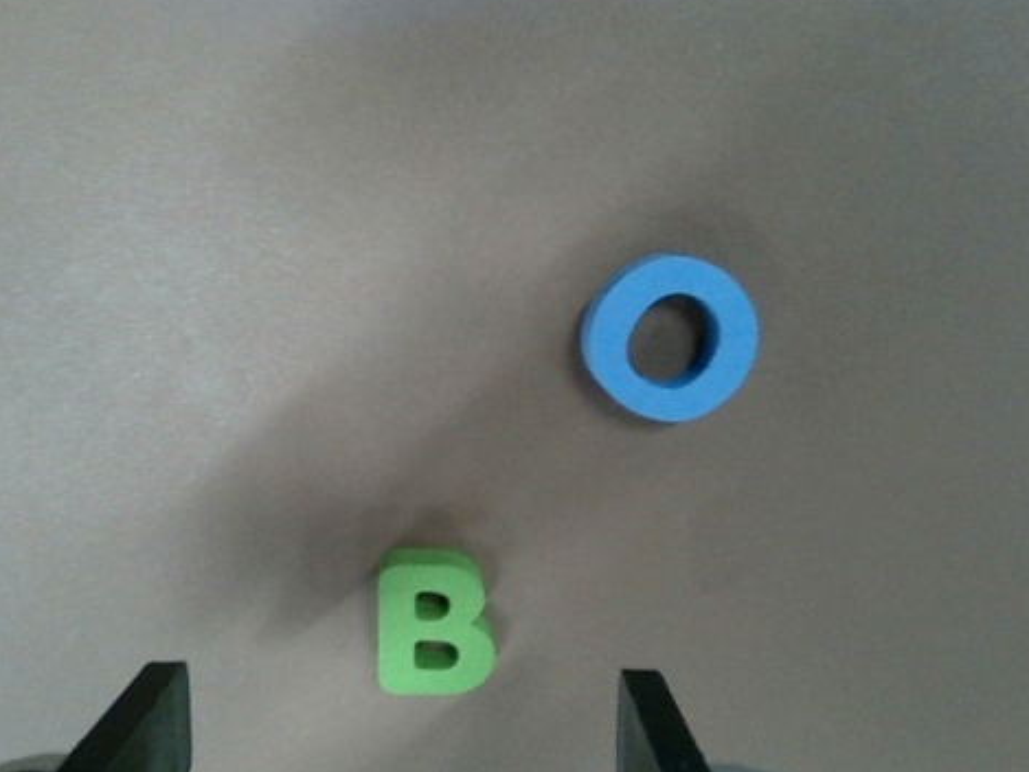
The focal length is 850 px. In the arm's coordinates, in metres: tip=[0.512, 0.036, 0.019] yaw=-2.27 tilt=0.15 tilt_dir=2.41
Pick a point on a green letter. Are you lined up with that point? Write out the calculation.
Green letter: at (433, 628)
Where the gripper would land: (409, 660)
Offset right in the picture ≈ 0.005 m
Offset up in the picture ≈ 0.007 m
Picture right, in the arm's axes = (cos(yaw), sin(yaw)) = (cos(-2.27), sin(-2.27)) = (-0.644, -0.765)
Picture up, in the arm's axes = (-sin(yaw), cos(yaw)) = (0.765, -0.644)
Move = offset right × picture right + offset up × picture up = 0.005 × (-0.644, -0.765) + 0.007 × (0.765, -0.644) = (0.002, -0.008) m
Target = tip + move = (0.512, 0.036) + (0.002, -0.008) = (0.514, 0.028) m
Length of the move = √(0.002² + (-0.008)²) = 0.008 m
Lined up (within 0.02 m)? 0.008 < 0.02, so yes
